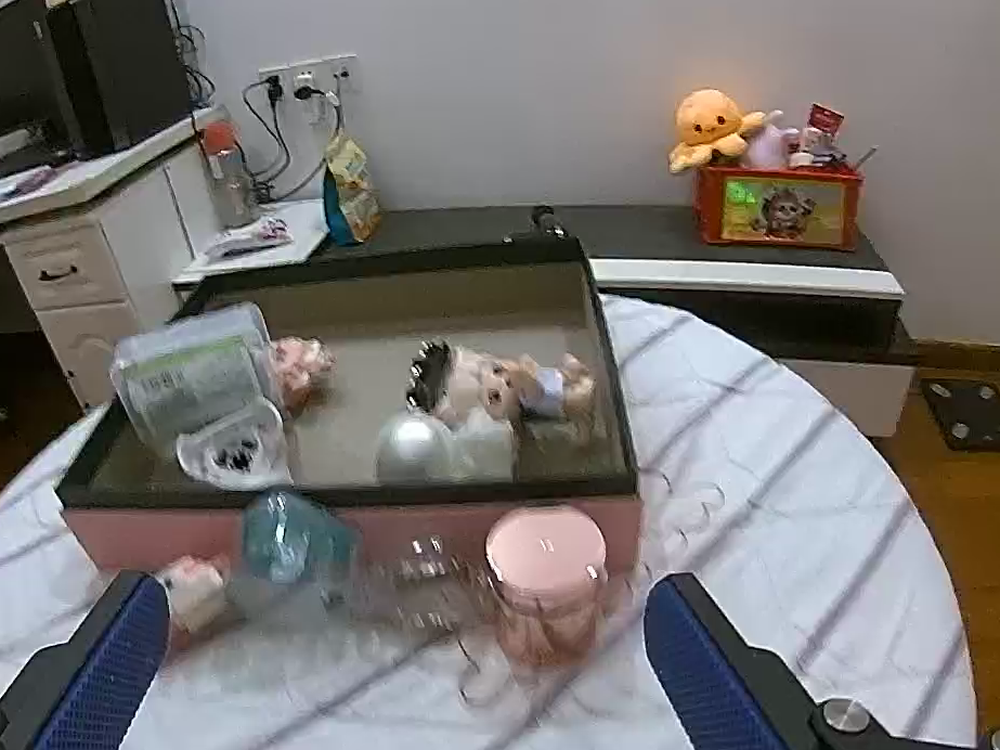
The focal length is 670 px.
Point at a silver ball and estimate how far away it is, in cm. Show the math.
Position in the image: (412, 444)
Edges: (376, 448), (452, 445)
Span in pixels = sqrt((452 - 376)^2 + (448 - 445)^2) = 76 px
Real span ≈ 3.5 cm
Distance = focal length * real span / span in pixels = 670 * 3.5 / 76 = 30.9 cm
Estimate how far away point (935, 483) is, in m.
1.058
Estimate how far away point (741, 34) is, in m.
1.084
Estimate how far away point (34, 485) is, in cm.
40.1
